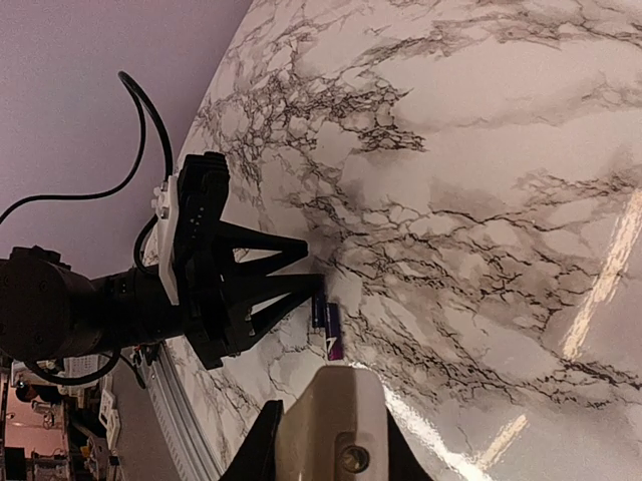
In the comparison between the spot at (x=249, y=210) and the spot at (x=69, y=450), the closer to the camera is the spot at (x=249, y=210).
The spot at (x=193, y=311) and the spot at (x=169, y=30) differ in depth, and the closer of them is the spot at (x=193, y=311).
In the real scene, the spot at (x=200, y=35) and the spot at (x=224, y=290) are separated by 64.8 centimeters, point to point.
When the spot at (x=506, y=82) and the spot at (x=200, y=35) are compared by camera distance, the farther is the spot at (x=200, y=35).
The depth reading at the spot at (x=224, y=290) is 21.3 centimeters.
